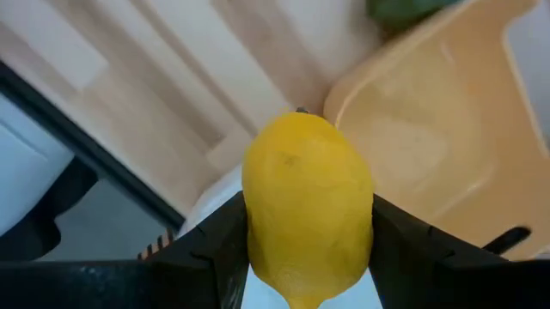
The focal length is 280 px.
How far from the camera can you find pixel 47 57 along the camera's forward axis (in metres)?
0.20

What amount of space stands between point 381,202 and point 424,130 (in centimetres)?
19.7

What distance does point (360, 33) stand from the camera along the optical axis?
22.4 centimetres

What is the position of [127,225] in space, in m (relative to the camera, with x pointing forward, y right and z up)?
(1.163, -0.636, -0.291)

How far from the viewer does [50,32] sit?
200 mm

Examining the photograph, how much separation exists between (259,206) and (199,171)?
0.17 meters

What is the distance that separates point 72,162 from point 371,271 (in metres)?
0.55

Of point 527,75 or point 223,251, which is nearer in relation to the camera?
point 223,251

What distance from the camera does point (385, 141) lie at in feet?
0.85

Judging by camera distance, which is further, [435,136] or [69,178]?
[69,178]

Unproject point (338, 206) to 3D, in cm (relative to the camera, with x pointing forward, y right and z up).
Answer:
(8.4, 1.8, -1.5)

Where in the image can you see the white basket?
(223, 193)

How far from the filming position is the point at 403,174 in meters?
0.27

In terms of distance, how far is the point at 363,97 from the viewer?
0.793ft

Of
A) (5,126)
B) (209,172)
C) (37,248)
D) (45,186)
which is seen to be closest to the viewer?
(209,172)

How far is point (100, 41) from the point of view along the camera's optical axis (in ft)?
0.67

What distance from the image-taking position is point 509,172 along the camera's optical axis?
26.7 centimetres

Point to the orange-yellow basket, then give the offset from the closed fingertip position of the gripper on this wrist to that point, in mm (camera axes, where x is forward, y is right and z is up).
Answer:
(430, 147), offset (156, 133, 27)

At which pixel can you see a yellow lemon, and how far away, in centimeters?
[307, 202], 8.4 centimeters
